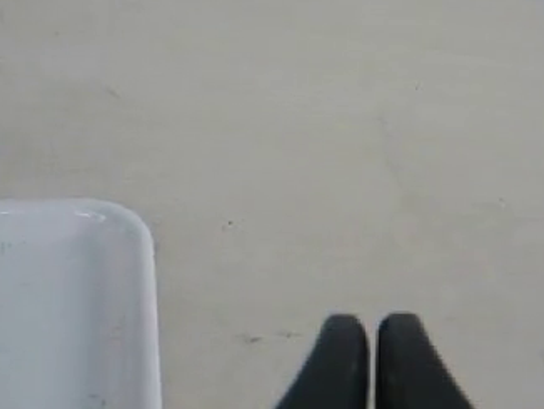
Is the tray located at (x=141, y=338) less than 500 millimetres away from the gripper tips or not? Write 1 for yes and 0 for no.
1

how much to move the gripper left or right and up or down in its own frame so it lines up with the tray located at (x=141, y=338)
left 97 millimetres; down 116 millimetres

